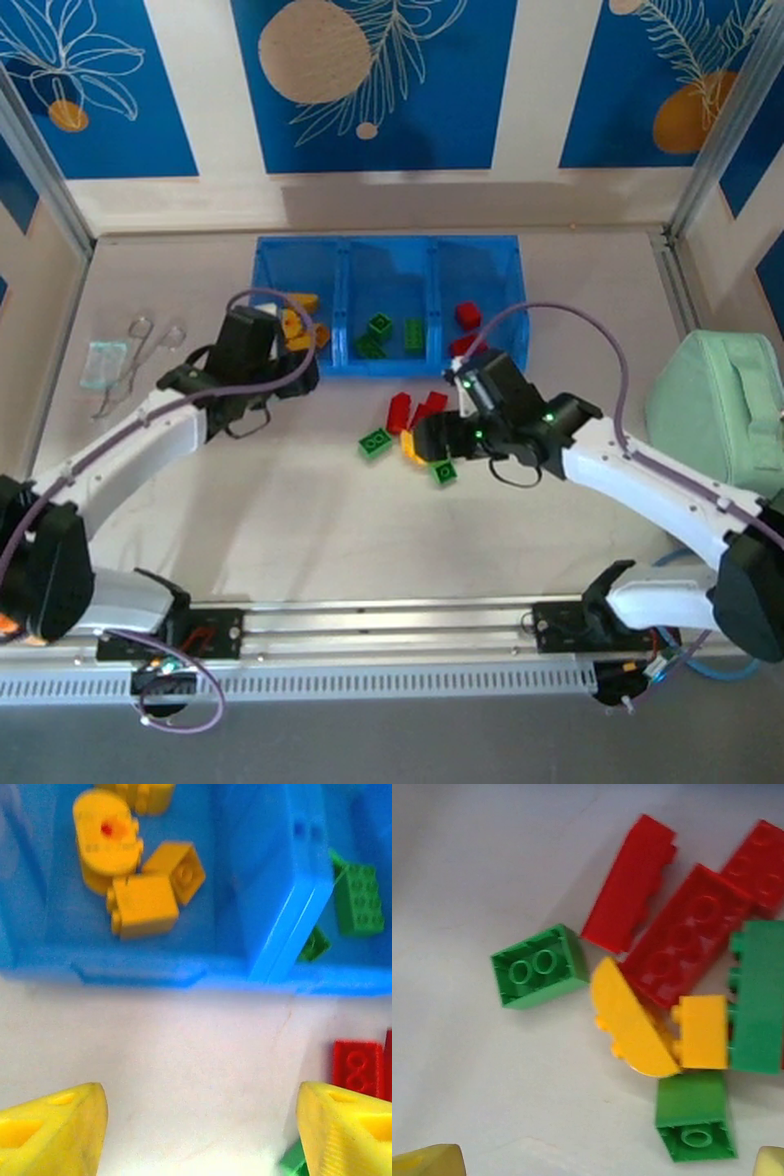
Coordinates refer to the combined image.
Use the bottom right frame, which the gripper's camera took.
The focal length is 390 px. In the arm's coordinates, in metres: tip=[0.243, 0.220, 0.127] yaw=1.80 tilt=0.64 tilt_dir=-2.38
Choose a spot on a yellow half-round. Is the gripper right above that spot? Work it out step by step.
Yellow half-round: pixel (631, 1019)
Going straight down, the gripper lands at: (677, 1114)
Offset right in the picture ~ -0.021 m
Offset up in the picture ~ 0.043 m
Picture right, in the arm's axes = (cos(yaw), sin(yaw)) = (cos(1.80), sin(1.80)) = (-0.227, 0.974)
Picture up, in the arm's axes = (-sin(yaw), cos(yaw)) = (-0.974, -0.227)
Move = offset right * picture right + offset up * picture up = -0.021 * (-0.227, 0.974) + 0.043 * (-0.974, -0.227) = (-0.037, -0.030) m
Goal = tip + move = (0.243, 0.220) + (-0.037, -0.030) = (0.206, 0.190) m
Length of the move = sqrt((-0.037)**2 + (-0.030)**2) = 0.048 m
Lined up (within 0.02 m)? 0.048 >= 0.02, so no
